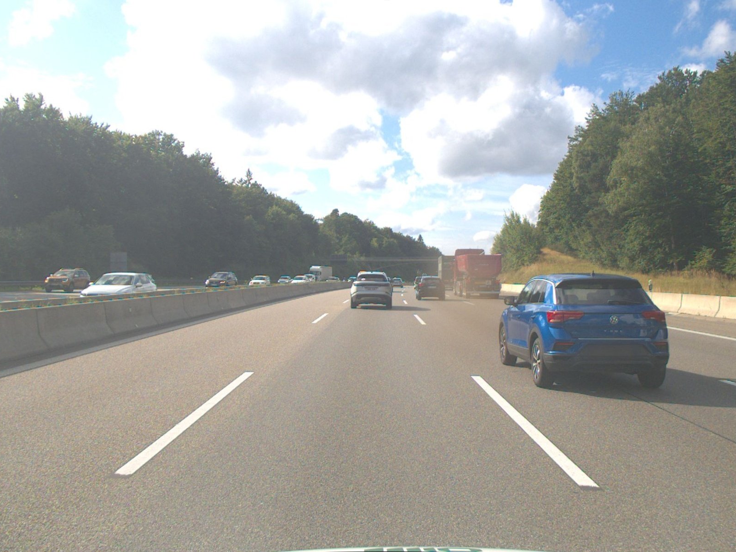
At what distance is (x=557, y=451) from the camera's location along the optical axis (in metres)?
6.47

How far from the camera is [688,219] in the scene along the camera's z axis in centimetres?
7553

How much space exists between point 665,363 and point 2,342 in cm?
1050

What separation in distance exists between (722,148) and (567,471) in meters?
70.6

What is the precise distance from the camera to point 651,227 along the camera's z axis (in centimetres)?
7682

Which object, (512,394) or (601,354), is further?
(512,394)

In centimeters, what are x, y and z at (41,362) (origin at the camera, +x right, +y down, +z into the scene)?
(-557, 140, 1278)

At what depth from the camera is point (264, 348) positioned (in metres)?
15.6

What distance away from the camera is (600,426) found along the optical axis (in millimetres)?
7638

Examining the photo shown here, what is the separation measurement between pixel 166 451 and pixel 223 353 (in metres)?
7.92

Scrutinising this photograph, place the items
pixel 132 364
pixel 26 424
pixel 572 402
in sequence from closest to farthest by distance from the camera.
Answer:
pixel 26 424 < pixel 572 402 < pixel 132 364

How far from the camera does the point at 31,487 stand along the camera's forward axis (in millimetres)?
5446

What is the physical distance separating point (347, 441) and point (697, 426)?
368 centimetres

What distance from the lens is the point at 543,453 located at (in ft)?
21.4

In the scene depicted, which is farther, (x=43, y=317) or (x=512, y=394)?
(x=43, y=317)

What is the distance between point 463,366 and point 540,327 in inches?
95.8

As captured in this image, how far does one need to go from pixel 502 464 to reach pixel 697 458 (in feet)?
5.67

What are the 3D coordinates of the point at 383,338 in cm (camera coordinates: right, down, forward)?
(37, 145, 1798)

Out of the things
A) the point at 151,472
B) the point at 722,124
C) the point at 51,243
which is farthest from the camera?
the point at 51,243

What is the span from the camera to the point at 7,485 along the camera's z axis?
17.8 feet

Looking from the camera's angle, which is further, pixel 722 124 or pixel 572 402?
pixel 722 124

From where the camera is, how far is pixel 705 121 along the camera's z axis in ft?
239

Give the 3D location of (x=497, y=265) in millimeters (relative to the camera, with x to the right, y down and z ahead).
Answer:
(8940, -718, 51283)
